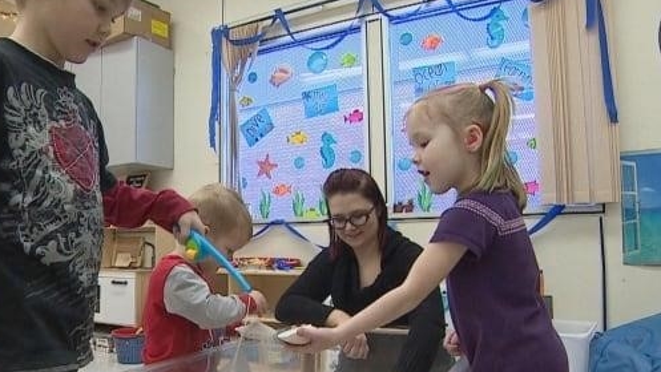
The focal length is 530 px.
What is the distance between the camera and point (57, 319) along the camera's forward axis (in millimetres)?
667

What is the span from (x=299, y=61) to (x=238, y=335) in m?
2.30

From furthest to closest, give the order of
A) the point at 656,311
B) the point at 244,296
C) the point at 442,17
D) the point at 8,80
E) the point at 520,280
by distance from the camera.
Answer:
the point at 442,17 → the point at 656,311 → the point at 244,296 → the point at 520,280 → the point at 8,80

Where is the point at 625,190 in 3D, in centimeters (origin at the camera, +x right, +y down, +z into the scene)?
(127, 2, 236)

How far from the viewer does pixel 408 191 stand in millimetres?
2859

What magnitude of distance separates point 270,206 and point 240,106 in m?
0.69

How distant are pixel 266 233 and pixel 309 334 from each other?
8.09ft

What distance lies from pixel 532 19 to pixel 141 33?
2392mm

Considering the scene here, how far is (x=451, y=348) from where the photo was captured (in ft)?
3.56

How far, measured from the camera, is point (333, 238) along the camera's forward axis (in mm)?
1405

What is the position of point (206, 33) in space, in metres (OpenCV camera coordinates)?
(-0.84, -1.03, 3.66)

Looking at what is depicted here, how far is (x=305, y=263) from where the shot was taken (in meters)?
3.07

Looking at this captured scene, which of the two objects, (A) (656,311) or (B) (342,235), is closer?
(B) (342,235)

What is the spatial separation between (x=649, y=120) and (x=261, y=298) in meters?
1.99

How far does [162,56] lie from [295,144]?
1235 millimetres

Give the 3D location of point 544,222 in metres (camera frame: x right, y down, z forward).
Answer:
(0.97, 0.17, 2.46)

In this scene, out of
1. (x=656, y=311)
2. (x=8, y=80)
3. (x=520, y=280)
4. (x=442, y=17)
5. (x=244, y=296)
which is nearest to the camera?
(x=8, y=80)

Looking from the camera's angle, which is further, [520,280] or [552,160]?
[552,160]

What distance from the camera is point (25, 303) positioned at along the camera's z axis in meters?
0.64

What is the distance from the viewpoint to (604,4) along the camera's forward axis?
2454mm

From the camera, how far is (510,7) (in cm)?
267

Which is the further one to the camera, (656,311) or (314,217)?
(314,217)

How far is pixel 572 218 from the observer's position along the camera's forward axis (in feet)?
8.04
